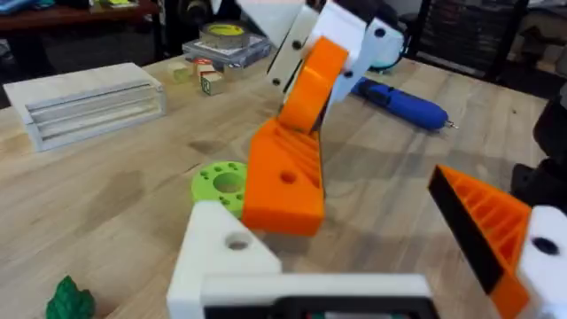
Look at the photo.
Between the spot at 388,229 and the wedge seen at 286,177, how far is it? Roughly is fine. -> Close to 11 in.
What's the depth to the wedge seen at 286,177? Roughly is fine. -> It's 6 in away.
Of the spot at 376,295 and the holder seen at 205,187, which has the smaller depth? -> Pretty sure it's the spot at 376,295.
Depth reading at the spot at 444,203? Roughly is fine. -> The camera is 6 in from the spot at 444,203.
Compute the depth of the spot at 461,34 in camera coordinates. Roughly is fine. -> The depth is 62 in.
Report the depth value at the spot at 166,215. Roughly is fine. -> 14 in or so.
Between the spot at 48,303 and the spot at 322,70, which is further from where the shot was taken? -> The spot at 48,303 lies farther out.
